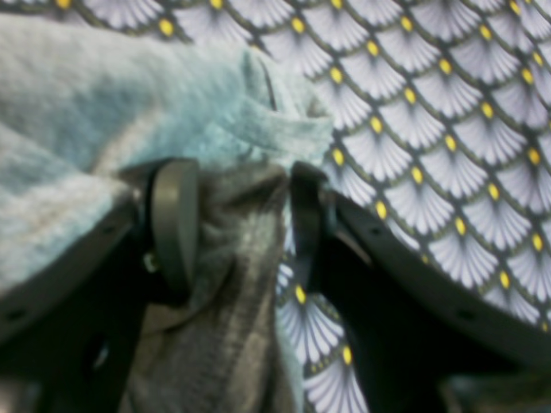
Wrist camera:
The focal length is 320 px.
Give the depth of point (532, 260) relative to the camera. In meters, please. Tell me briefly.

0.16 metres or so.

Estimate depth: point (312, 135). In meters, please. Tell me briefly.

Depth: 0.12 metres.

What distance is point (501, 133) from the camera at? In meters, please. Tell me briefly.

Approximately 0.17 metres.

How far does point (475, 149) lie from the point of view of this shot? In meters, please. Tell me briefly.

Maybe 0.16 metres.

Along the viewing direction, how far away is point (430, 50)? In meters, please. Tell me briefly.

It's roughly 0.17 metres from the lens.

From this vantage point, how far off is point (218, 314)? In meters, please. Tell me briefly.

Estimated at 0.10 metres.

how far is point (218, 314) from point (475, 149) in real life
In meters, please. Tell me briefly.

Straight line: 0.15 metres.

